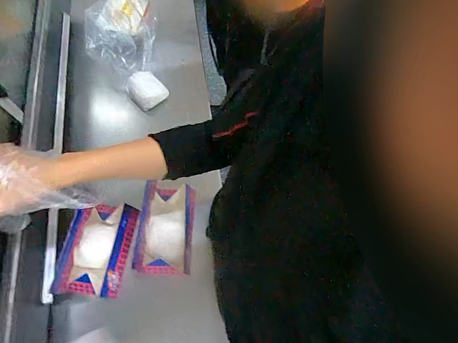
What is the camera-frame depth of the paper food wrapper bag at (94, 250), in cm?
60.2
